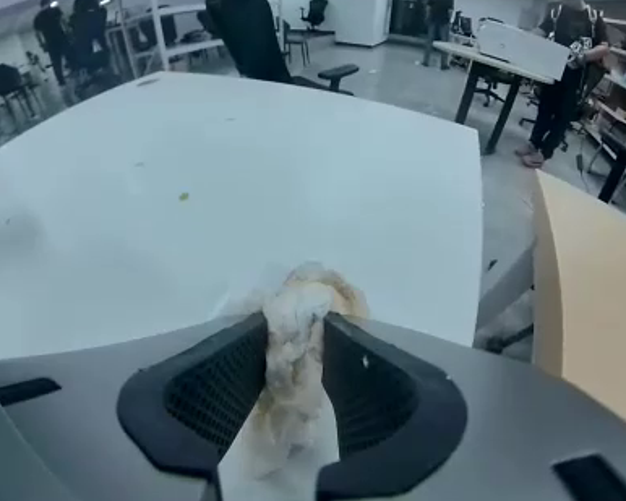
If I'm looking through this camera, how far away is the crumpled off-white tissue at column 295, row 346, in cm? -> About 10.6 cm.
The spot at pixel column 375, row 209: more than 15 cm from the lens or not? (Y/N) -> Y
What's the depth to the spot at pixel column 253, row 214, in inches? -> I'd say 7.3 in.
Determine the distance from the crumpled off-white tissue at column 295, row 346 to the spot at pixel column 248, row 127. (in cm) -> 26.8 cm
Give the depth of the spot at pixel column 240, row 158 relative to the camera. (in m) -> The depth is 0.231 m.
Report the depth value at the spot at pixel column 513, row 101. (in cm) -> Roughly 142.4 cm.
